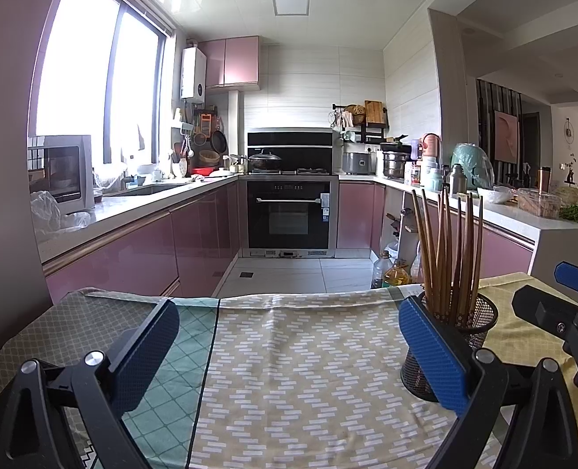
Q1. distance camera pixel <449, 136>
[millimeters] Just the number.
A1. 1610

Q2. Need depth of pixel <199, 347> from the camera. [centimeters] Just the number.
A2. 31.1

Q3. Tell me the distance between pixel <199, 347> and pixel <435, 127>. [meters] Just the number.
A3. 2.024

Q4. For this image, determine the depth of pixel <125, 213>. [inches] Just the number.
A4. 29.0

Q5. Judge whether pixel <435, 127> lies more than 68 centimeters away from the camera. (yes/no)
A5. Yes

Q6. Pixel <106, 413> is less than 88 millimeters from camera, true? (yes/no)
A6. Yes

